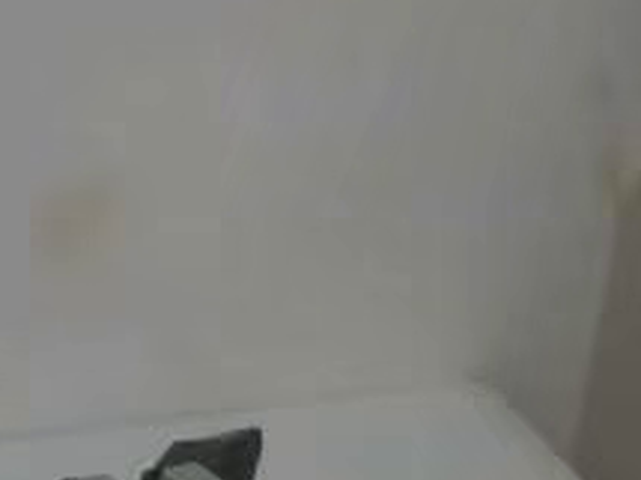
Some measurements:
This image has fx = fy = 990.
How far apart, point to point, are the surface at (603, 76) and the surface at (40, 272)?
42.2 cm

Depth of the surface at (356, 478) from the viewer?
60.4 cm

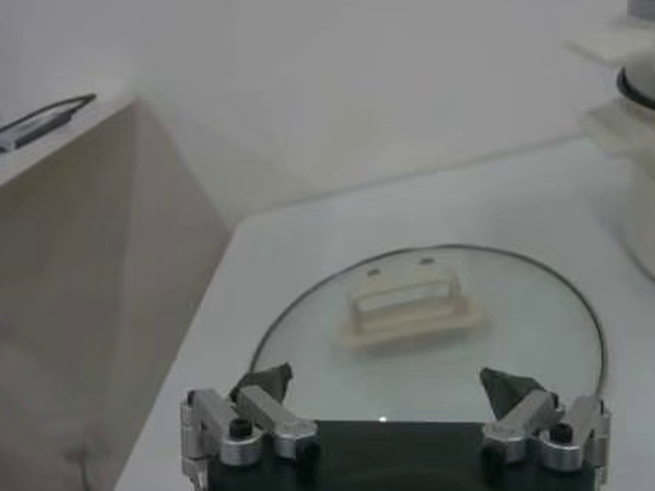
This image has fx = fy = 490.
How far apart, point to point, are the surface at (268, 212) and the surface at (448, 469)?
58.0 cm

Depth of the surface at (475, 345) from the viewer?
36.9 cm

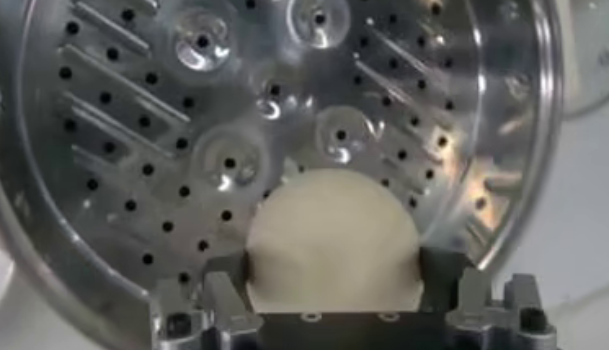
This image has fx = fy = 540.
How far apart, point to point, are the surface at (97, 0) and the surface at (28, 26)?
3.8 cm

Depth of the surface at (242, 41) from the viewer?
31.6 cm

